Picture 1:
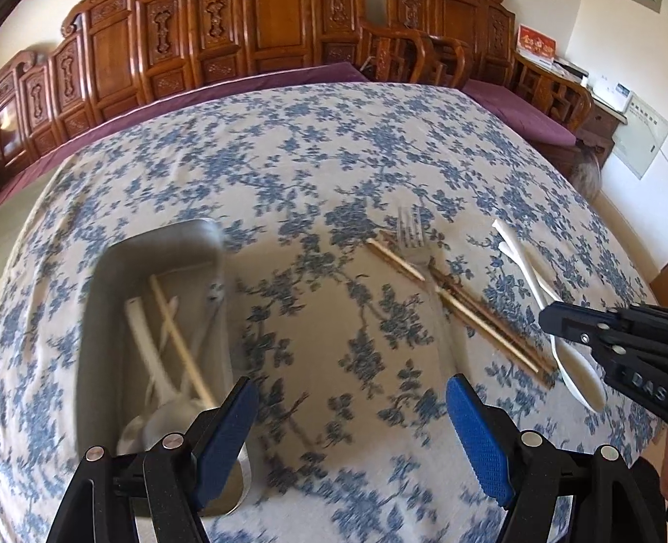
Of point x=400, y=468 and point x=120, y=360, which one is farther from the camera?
point x=120, y=360
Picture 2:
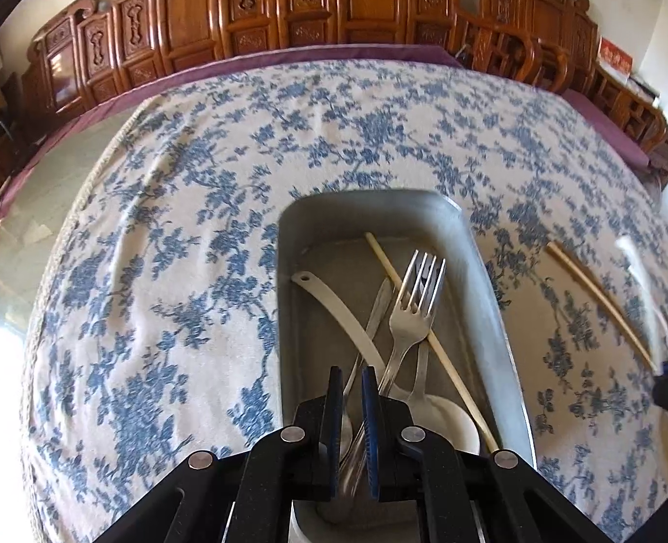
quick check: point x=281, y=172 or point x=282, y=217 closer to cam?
point x=282, y=217
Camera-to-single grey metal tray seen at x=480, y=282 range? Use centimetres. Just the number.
16.7
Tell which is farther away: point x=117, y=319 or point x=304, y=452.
point x=117, y=319
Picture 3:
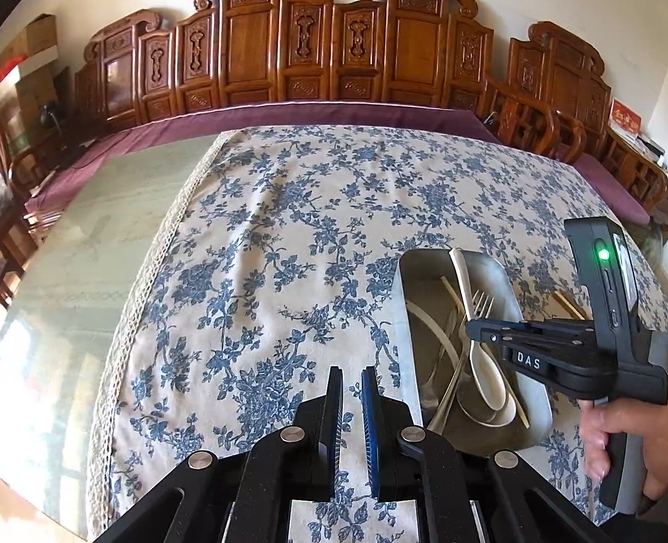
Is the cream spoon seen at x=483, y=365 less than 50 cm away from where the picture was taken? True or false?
true
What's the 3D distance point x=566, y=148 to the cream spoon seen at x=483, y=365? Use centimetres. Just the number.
98.8
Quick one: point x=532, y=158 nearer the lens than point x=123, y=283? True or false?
false
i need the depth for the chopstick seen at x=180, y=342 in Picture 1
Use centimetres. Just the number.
19.9
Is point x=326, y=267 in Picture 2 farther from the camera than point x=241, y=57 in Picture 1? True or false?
false
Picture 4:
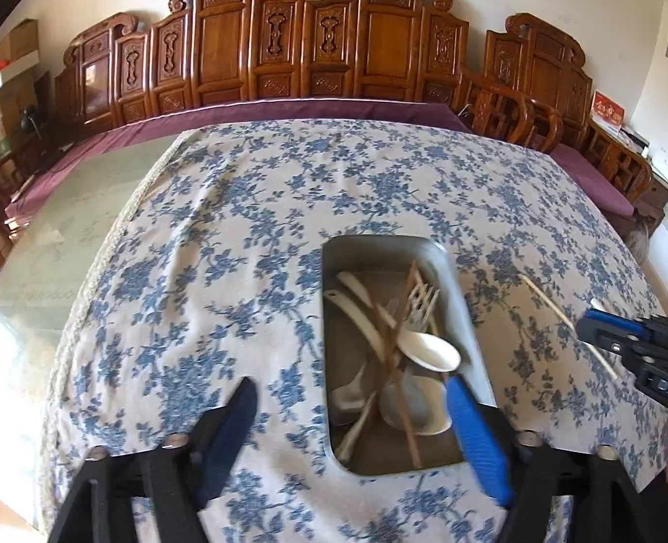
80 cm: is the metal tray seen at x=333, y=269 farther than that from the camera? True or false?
false
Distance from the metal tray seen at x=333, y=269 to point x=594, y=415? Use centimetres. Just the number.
34.3
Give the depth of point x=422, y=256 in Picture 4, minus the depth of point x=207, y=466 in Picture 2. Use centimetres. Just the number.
23.9
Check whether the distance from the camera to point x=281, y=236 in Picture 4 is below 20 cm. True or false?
false
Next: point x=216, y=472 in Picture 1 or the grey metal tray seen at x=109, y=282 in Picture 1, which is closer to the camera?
point x=216, y=472 in Picture 1
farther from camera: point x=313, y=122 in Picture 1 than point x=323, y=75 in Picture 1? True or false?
false
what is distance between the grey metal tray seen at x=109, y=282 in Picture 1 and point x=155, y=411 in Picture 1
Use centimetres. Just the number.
12.3
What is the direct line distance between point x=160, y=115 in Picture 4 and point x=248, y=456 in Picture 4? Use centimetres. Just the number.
147.6
